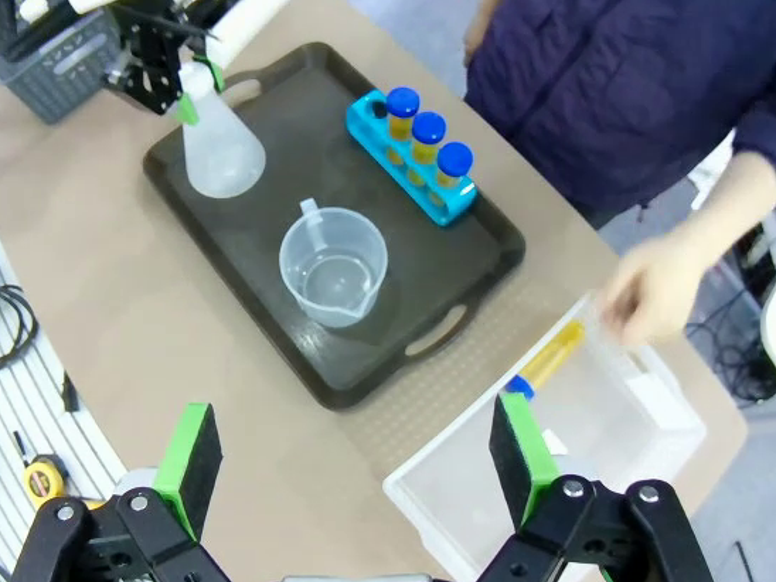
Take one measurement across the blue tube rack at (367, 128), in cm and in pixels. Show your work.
True size ≈ 17.3 cm
Edges: (354, 103), (463, 212)
Size in pixels = sqrt((463 - 354)^2 + (212 - 103)^2) = 154 px
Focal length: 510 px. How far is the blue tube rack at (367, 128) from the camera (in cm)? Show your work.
Distance = focal length * true size / size in pixels = 510 * 17.3 / 154 = 57.3 cm
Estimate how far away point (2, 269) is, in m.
0.714
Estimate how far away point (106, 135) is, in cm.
63.0
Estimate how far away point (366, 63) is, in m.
0.655
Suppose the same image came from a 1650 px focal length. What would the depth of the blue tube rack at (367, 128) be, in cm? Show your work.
Distance = focal length * true size / size in pixels = 1650 * 17.3 / 154 = 185.4 cm
